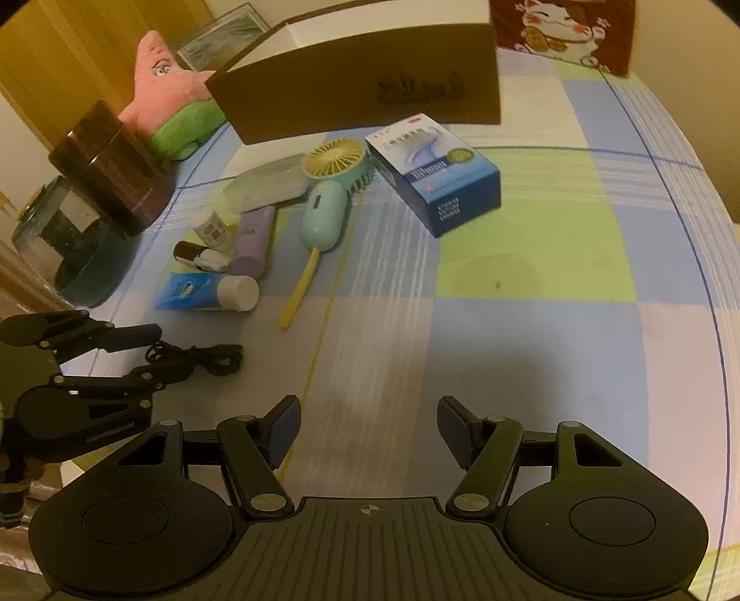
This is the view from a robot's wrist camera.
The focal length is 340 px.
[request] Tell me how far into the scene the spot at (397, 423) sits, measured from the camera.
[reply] About 7.8 inches
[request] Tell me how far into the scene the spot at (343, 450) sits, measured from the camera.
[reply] About 7.8 inches
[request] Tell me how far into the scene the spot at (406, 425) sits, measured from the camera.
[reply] About 7.7 inches
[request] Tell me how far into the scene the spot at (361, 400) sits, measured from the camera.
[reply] About 8.3 inches
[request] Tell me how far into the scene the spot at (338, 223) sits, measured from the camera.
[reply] About 10.6 inches
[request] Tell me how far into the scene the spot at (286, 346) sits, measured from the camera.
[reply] About 9.7 inches
